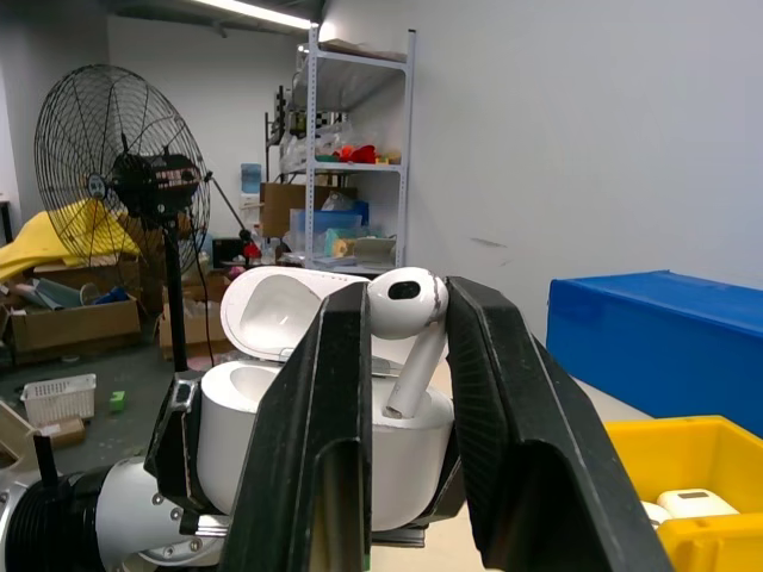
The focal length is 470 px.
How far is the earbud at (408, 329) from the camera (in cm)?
9.8
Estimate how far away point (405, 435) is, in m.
0.10
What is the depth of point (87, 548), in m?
0.23
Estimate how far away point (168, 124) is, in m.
1.04
